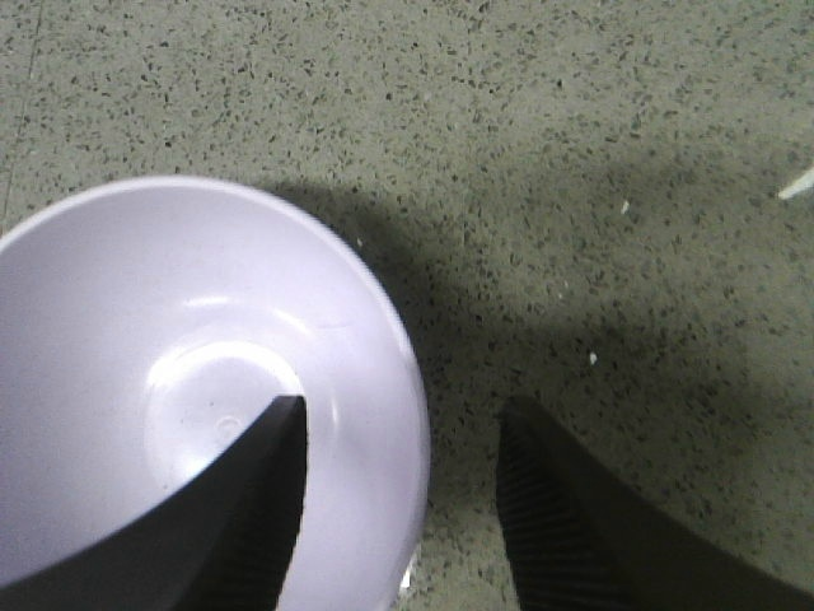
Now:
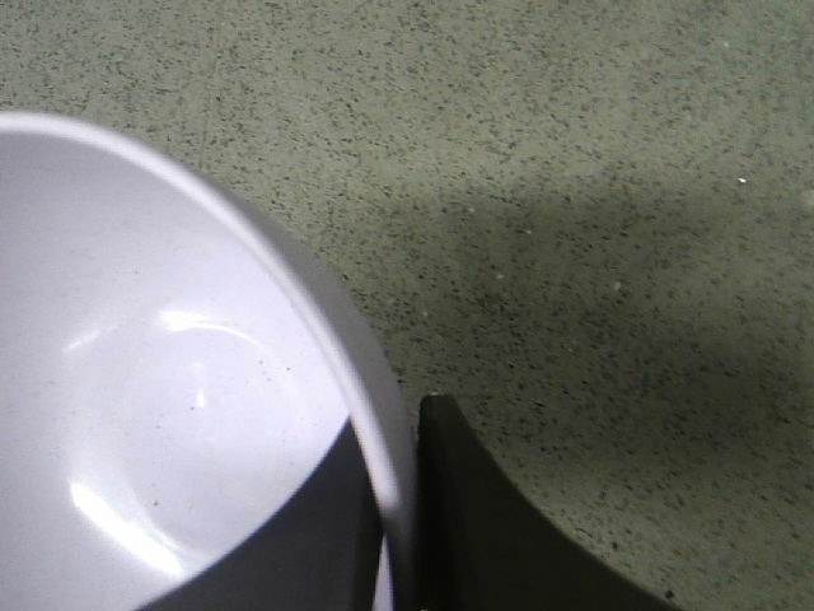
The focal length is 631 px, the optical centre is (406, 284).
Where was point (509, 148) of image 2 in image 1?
[481, 13]
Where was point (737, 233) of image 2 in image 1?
[786, 139]
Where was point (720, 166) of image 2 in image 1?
[766, 47]
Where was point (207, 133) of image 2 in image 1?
out of view
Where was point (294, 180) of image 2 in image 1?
[176, 49]
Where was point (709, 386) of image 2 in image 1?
[744, 345]
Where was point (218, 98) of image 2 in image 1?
out of view
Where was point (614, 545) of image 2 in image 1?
hidden
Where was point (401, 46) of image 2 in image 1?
out of view
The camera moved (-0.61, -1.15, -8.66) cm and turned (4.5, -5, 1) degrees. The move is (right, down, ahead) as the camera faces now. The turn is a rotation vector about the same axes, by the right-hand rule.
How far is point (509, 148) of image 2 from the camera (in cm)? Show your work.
In image 1: (481, 13)
Lens distortion: small
Without the rotation = (481, 13) rotated by (-4.5, 5, -1) degrees = (530, 65)
Disparity in y = 65 - 148 = -83 px
Pixels from centre = 65 - 284 = -219 px
Depth = (focal length * move down - pixels from centre * move ahead) / disparity = (631 * (-1.15) - (-219) * (-8.66)) / (-83) = (-725.65 - 1896.54) / (-83) = -2622.19 / (-83) = 31.6 cm
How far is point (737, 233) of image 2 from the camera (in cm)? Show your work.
In image 1: (786, 139)
Lens distortion: small
Without the rotation = (786, 139) rotated by (-4.5, 5, -1) degrees = (856, 176)
Disparity in x = 856 - 737 = 119 px
Pixels from centre = 856 - 406 = 450 px
Depth = (focal length * move right - pixels from centre * move ahead) / disparity = (631 * (-0.61) - 450 * (-8.66)) / 119 = (-384.91 - (-3897)) / 119 = 3512.09 / 119 = 29.5 cm
